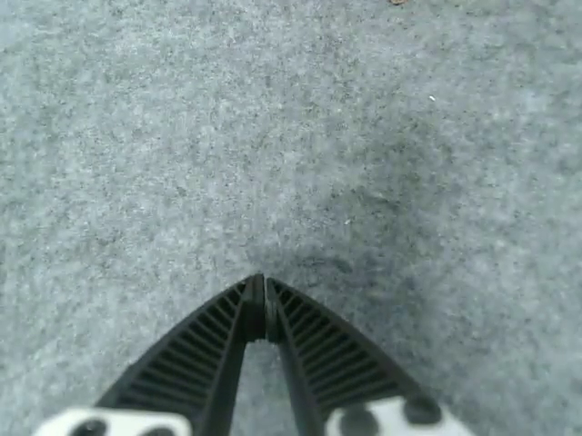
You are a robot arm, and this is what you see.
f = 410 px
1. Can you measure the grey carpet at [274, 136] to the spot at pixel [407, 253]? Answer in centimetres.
7.5
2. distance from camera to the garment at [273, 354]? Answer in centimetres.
no garment visible
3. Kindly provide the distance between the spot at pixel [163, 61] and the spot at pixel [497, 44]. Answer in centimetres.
15.8
